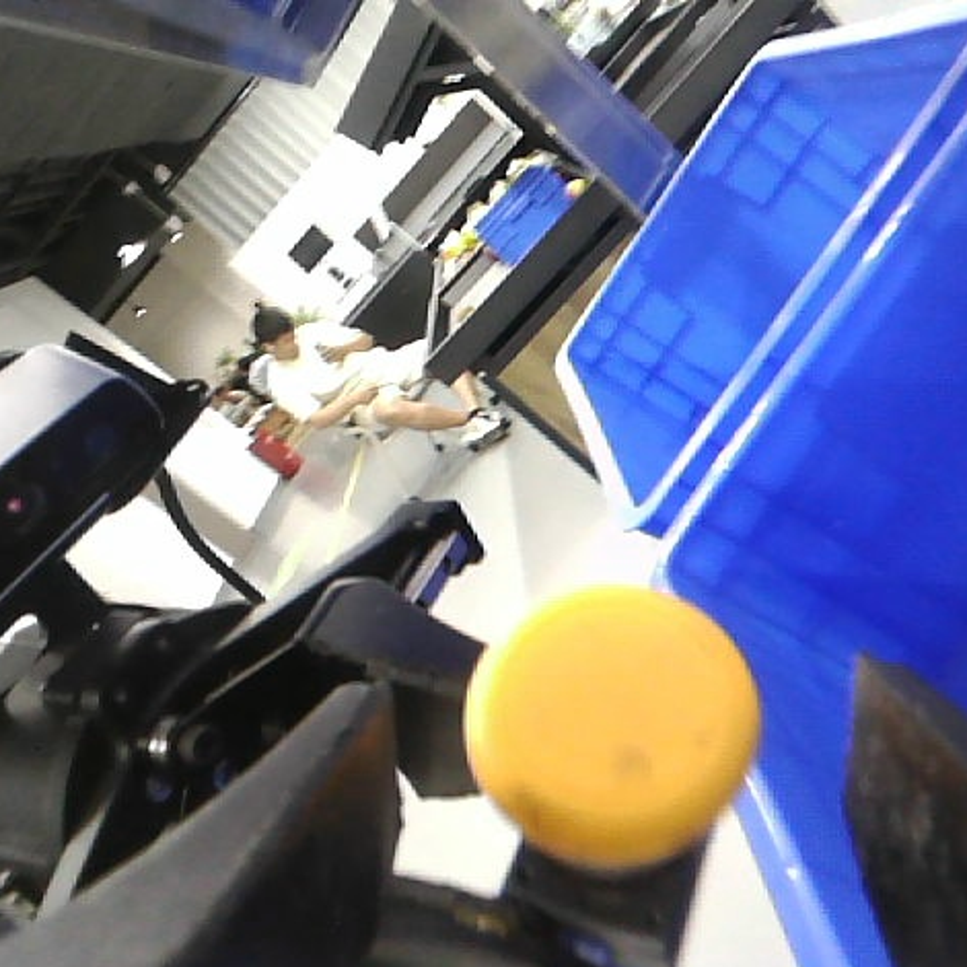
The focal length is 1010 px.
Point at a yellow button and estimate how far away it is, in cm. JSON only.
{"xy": [614, 721], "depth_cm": 13.0}
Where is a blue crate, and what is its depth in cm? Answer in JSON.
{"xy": [920, 505], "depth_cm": 48.8}
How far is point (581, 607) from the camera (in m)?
0.142
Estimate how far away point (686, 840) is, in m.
0.125
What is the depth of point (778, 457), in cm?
47.0
